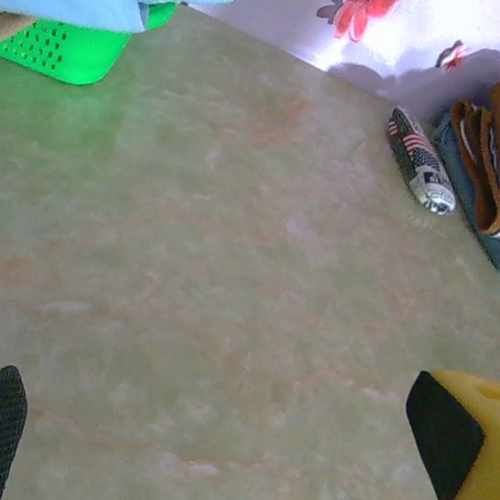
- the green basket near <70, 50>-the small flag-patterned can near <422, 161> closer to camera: the green basket
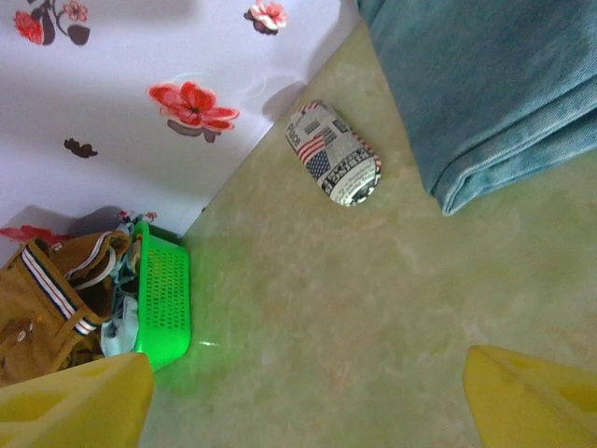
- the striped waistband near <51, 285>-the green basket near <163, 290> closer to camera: the striped waistband
